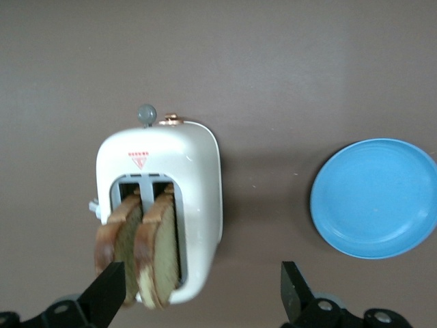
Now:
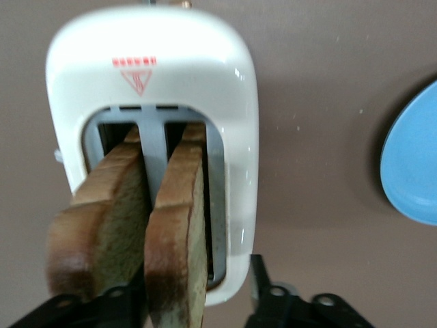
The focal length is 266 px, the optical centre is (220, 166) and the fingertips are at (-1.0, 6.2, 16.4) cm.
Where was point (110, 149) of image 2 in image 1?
[125, 197]
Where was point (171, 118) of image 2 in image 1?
[156, 180]
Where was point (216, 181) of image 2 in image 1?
[180, 215]
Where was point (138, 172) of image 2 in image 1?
[139, 210]
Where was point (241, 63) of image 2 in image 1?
[189, 153]
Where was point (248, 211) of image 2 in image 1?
[200, 234]
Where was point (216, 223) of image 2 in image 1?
[182, 242]
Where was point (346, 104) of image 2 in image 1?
[284, 169]
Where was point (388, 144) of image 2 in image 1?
[313, 193]
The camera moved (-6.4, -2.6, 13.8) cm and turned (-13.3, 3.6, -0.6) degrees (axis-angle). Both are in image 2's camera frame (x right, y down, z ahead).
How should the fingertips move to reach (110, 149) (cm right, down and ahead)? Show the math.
Match in image 1: (125, 197)
Lens distortion: small
With the camera's turn undone = (125, 197) rotated by (13.3, -3.6, 0.6) degrees = (106, 134)
Shift in y = 134 - 149 = -15 px
Pixels from centre = 134 - 166 = -32 px
Depth = (focal length × move down - pixels from centre × move ahead) / shift = (266 × (-2.6) - (-32) × 13.8) / (-15) = (-691.6 - (-441.6)) / (-15) = -250 / (-15) = 16.7 cm
Right of the camera = (x - centre x) × depth / focal length = (110 - 220) × 16.7 / 266 = -6.9 cm
Down from the camera = (y - centre y) × depth / focal length = (149 - 166) × 16.7 / 266 = -1.1 cm
From the fingertips = (right, down, depth) - fingertips = (-6.9, -1.1, 16.7) - (-1.0, 6.2, 16.4) = (-5.9, -7.3, 0.3) cm
If I closed now, would that point be between the fingertips? no
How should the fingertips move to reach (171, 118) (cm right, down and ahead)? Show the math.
Match in image 1: (156, 180)
Lens distortion: small
With the camera's turn undone = (156, 180) rotated by (13.3, -3.6, 0.6) degrees = (137, 117)
Shift in x = 137 - 171 = -34 px
Pixels from centre = 137 - 220 = -83 px
Depth = (focal length × move right - pixels from centre × move ahead) / shift = (266 × (-6.4) - (-83) × 13.8) / (-34) = (-1702.4 - (-1145.4)) / (-34) = -557 / (-34) = 16.4 cm
Right of the camera = (x - centre x) × depth / focal length = (171 - 220) × 16.4 / 266 = -3.0 cm
Down from the camera = (y - centre y) × depth / focal length = (118 - 166) × 16.4 / 266 = -3.0 cm
From the fingertips = (right, down, depth) - fingertips = (-3.0, -3.0, 16.4) - (-1.0, 6.2, 16.4) = (-2.0, -9.2, 0.0) cm
If I closed now, would that point be between the fingertips? no
